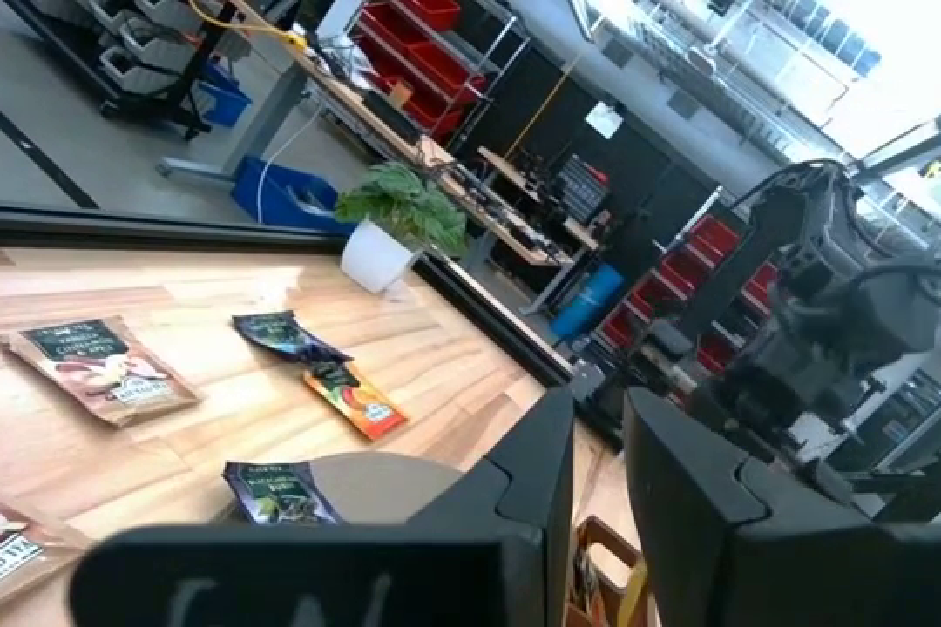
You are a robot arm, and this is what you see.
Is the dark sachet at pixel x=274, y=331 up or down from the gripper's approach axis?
To aim directly at the dark sachet at pixel x=274, y=331, the end effector must shift, in its own frame, down.

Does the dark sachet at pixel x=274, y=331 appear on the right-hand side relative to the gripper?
No.

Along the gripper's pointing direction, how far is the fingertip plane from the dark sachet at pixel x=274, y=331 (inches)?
The axial distance from the jaws to the dark sachet at pixel x=274, y=331 is 12.2 in.

